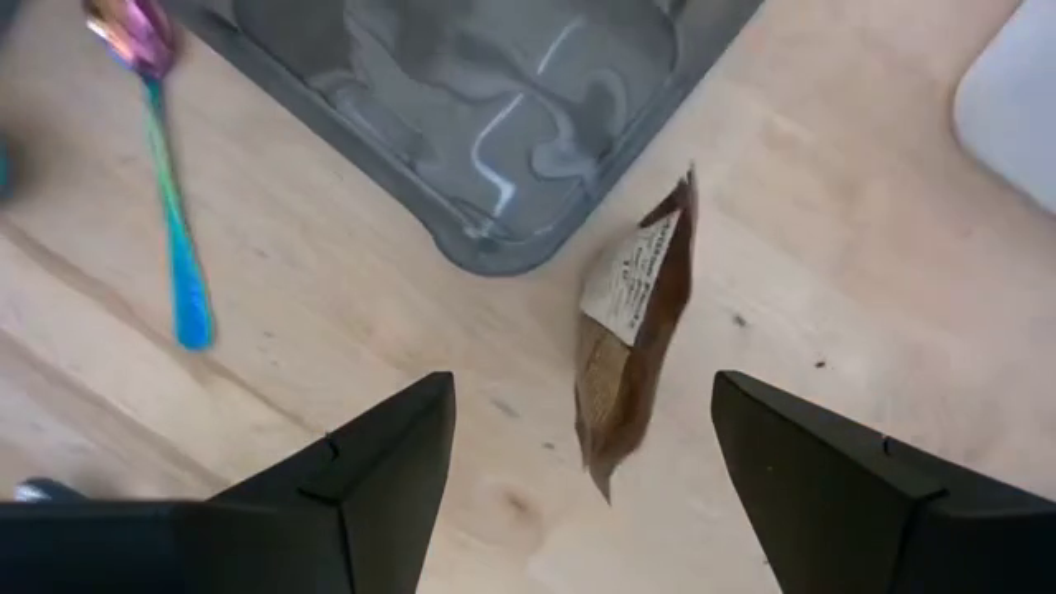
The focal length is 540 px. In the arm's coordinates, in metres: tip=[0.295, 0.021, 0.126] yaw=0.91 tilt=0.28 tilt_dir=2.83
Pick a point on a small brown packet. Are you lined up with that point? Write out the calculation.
Small brown packet: at (631, 337)
Spot straight below the gripper: (583, 343)
Error right in the image ≈ 0.012 m
Error up in the image ≈ 0.007 m
Image right, in the arm's axes = (cos(yaw), sin(yaw)) = (cos(0.91), sin(0.91)) = (0.614, 0.790)
Image up, in the arm's axes = (-sin(yaw), cos(yaw)) = (-0.790, 0.614)
Move = error right * image right + error up * image up = 0.012 * (0.614, 0.790) + 0.007 * (-0.790, 0.614) = (0.002, 0.014) m
Goal = tip + move = (0.295, 0.021) + (0.002, 0.014) = (0.297, 0.035) m
Distance to move = sqrt(0.002^2 + 0.014^2) = 0.014 m
Lined up (within 0.02 m)? 0.014 < 0.02, so yes
